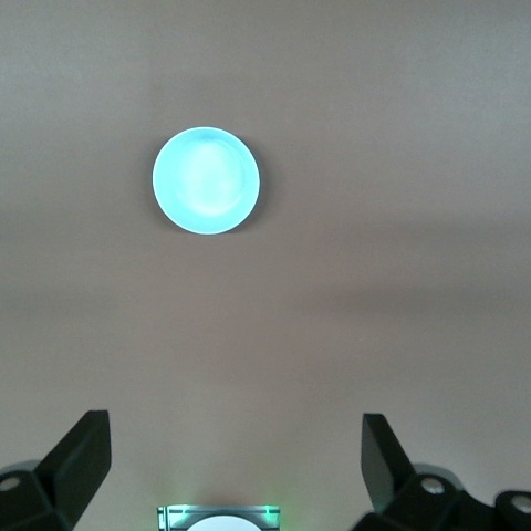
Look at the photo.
- hand lateral shift for the blue bowl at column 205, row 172 (millimeters; positive means right): -62
- axial distance tip to the blue bowl (millimeters): 372
- the blue bowl up/down from approach axis (gripper frame) (millimeters; positive means down): -133
